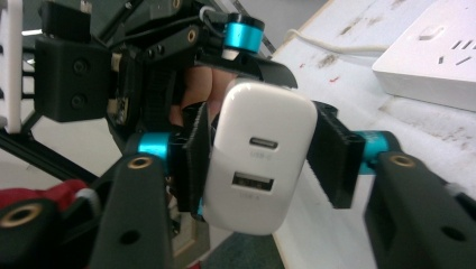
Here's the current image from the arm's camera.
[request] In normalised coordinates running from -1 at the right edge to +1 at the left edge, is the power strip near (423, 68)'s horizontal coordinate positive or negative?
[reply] Negative.
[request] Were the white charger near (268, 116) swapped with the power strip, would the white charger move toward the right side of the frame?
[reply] Yes.
